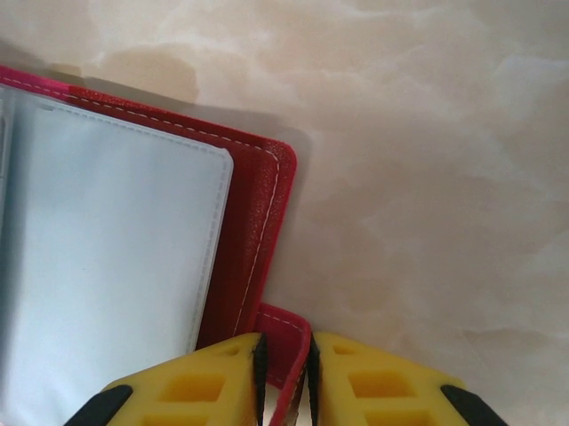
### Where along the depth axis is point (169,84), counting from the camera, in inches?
about 3.4in

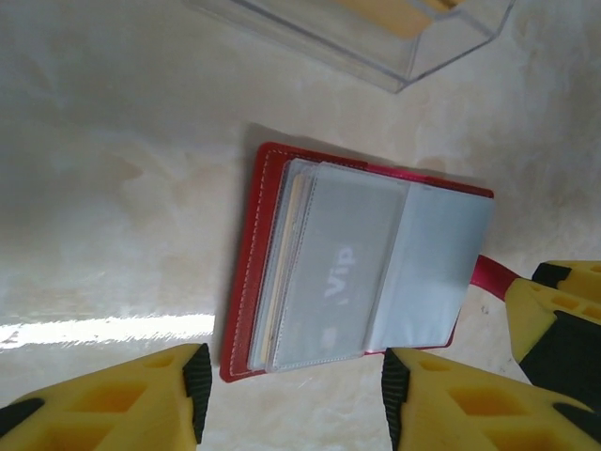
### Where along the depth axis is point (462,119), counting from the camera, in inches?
about 8.1in

